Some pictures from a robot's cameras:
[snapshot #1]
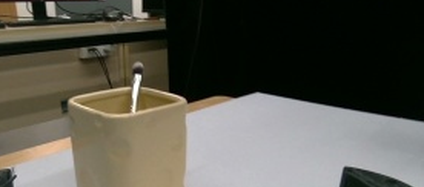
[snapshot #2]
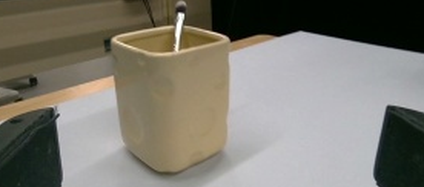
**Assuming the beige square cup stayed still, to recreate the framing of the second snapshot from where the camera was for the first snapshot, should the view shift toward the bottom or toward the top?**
toward the bottom

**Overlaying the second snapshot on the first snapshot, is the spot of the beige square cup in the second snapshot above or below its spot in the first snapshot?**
above

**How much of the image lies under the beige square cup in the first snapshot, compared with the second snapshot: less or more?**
less

